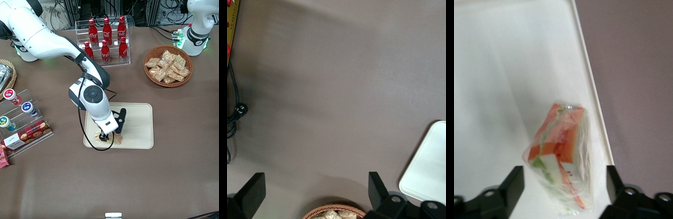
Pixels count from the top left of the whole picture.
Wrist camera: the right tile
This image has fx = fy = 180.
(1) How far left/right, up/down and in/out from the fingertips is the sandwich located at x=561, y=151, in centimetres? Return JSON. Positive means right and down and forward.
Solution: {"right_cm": -0.3, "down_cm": -2.0, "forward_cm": -0.7}
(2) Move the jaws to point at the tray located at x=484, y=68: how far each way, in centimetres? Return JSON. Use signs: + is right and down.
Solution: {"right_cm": -12.1, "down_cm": -9.9}
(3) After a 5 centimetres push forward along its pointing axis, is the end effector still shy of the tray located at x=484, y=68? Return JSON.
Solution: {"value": true}
